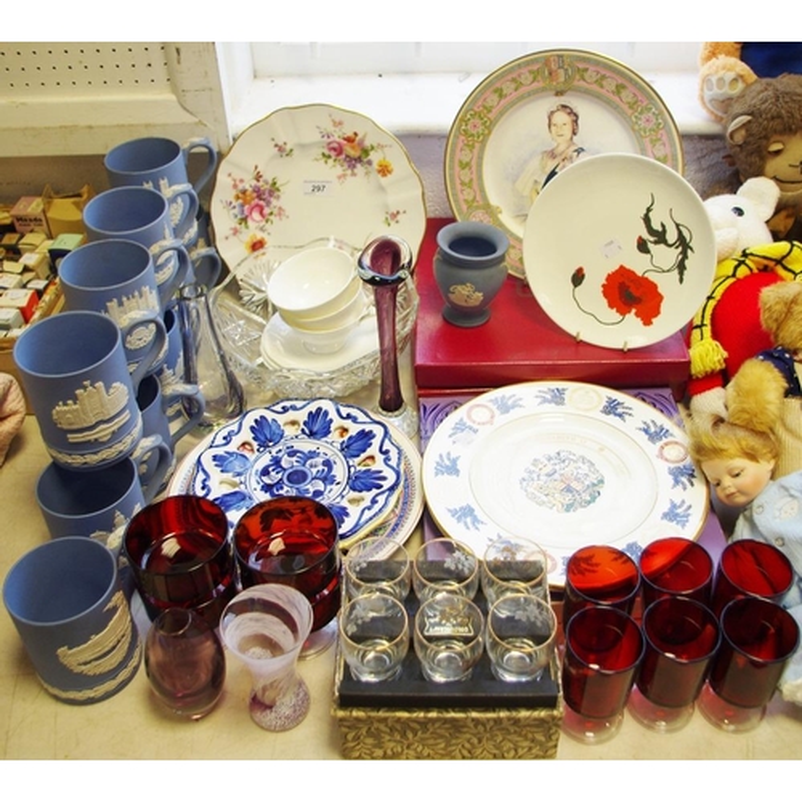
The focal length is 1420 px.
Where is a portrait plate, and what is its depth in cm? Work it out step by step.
Position in the image: (525, 132)
Edges: (446, 180), (648, 84)
Apparent span = √((648 − 446)² + (180 − 84)²) = 224 px
Real span ≈ 24.5 cm
Depth = focal length × real span ÷ apparent span = 1420 × 24.5 ÷ 224 = 155.3 cm
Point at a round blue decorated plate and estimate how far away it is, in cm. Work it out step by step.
Position in the image: (305, 462)
Edges: (198, 456), (403, 469)
Apparent span = √((403 − 198)² + (469 − 456)²) = 205 px
Real span ≈ 20.4 cm
Depth = focal length × real span ÷ apparent span = 1420 × 20.4 ÷ 205 = 141.3 cm
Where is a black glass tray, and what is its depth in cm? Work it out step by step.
Position in the image: (446, 690)
Edges: (339, 682), (558, 687)
Apparent span = √((558 − 339)² + (687 − 682)²) = 219 px
Real span ≈ 18.3 cm
Depth = focal length × real span ÷ apparent span = 1420 × 18.3 ÷ 219 = 118.7 cm
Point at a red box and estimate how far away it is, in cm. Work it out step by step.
Position in the image: (523, 345)
Edges: (417, 323), (687, 377)
Apparent span = √((687 − 417)² + (377 − 323)²) = 275 px
Real span ≈ 29.1 cm
Depth = focal length × real span ÷ apparent span = 1420 × 29.1 ÷ 275 = 150.3 cm
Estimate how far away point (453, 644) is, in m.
1.192
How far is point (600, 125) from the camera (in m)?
1.554
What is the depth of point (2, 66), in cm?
154.9
